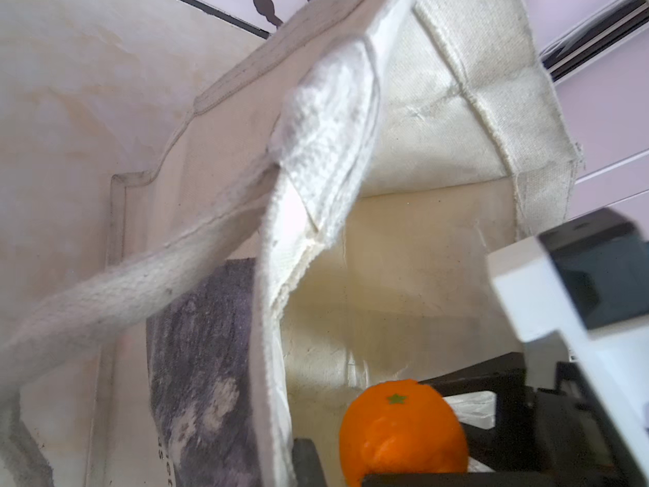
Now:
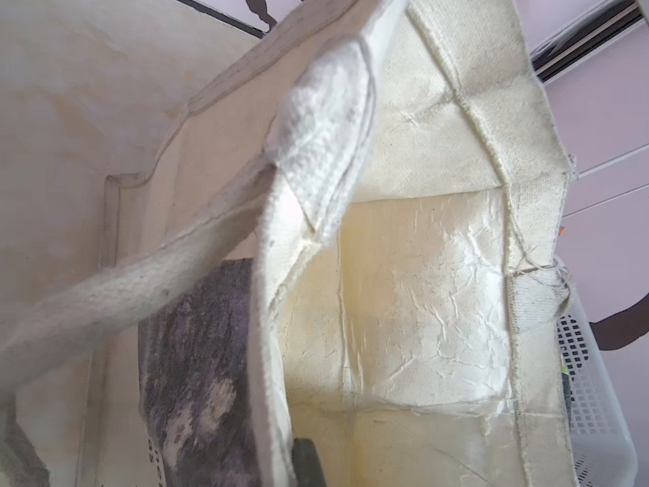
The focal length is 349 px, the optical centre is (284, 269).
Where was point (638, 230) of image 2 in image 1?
[648, 232]
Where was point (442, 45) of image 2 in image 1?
[449, 40]
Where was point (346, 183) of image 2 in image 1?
moved
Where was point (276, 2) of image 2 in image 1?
[283, 4]
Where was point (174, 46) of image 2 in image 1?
[182, 47]
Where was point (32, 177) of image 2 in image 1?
[43, 177]
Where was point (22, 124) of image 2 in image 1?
[33, 124]
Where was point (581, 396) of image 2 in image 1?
hidden
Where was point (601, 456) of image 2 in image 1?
hidden
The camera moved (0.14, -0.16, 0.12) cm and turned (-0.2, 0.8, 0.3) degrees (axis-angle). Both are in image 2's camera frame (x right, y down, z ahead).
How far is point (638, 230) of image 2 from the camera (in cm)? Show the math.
Match in image 1: (648, 232)
Lens distortion: small
Without the rotation = (648, 232) rotated by (0.2, -0.8, -0.3) degrees = (638, 229)
Disparity in y = 229 - 230 = -1 px, too small to triangulate
Depth ≈ 62.9 cm
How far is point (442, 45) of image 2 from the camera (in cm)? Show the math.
Match in image 1: (449, 40)
Lens distortion: small, but non-square pixels can throw off triangulation
Depth ≈ 14.2 cm
